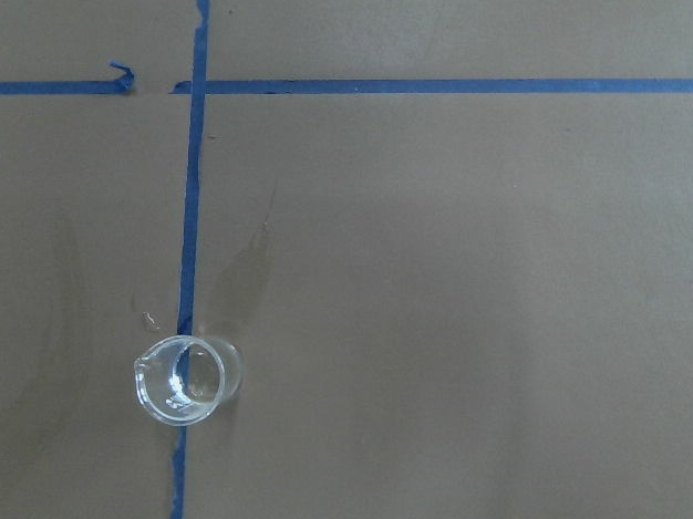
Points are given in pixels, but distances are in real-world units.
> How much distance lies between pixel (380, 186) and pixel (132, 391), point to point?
Roughly 0.218 metres.
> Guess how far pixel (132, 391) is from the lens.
0.345 metres or so.
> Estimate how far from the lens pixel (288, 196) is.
0.357 metres, roughly.
